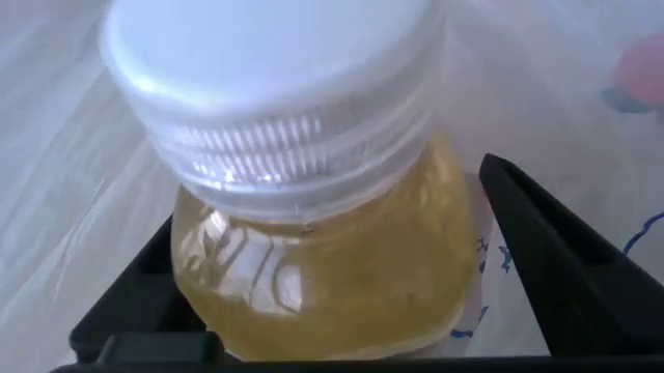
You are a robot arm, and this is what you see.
the point at (503, 340) depth (from camera):
147 mm.
viewer distance to the point at (514, 338):
146 mm.
the point at (143, 139) camera range:
229 mm.
